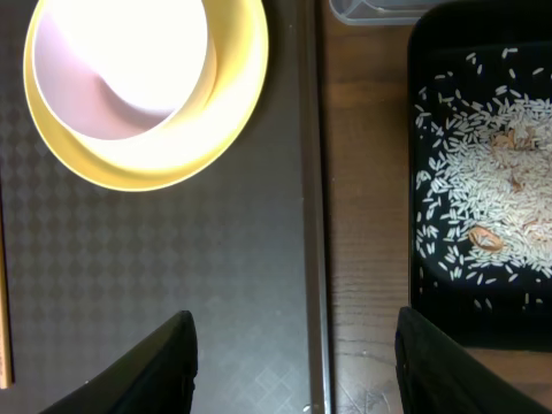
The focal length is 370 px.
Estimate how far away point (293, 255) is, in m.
0.253
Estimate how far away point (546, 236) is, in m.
0.220
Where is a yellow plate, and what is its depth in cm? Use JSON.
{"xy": [185, 147], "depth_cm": 26.7}
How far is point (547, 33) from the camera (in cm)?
21.7
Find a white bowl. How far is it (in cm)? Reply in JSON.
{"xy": [124, 53], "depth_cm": 27.6}
